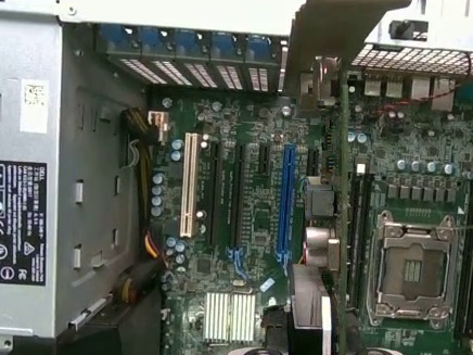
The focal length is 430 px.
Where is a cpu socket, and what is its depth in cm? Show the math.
Pixel: (412, 269)
Opposite edges: (409, 318), (414, 225)
Apparent size = sqrt((414 - 409)**2 + (318 - 225)**2) = 93 px
Physical size ~ 8.2 cm
Distance = focal length * physical size / apparent size = 430 * 8.2 / 93 = 37.9 cm
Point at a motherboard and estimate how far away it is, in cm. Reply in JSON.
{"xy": [248, 178], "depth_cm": 36.3}
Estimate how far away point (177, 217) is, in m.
0.36
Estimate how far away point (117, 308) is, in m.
0.28
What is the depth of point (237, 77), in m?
0.30
